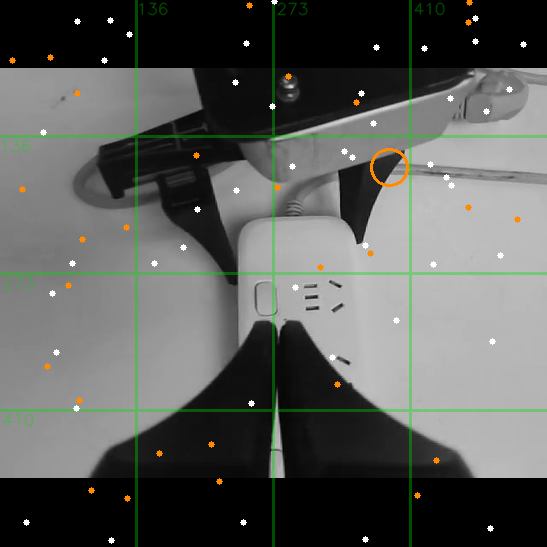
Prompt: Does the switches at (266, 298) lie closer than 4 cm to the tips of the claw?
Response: Nope

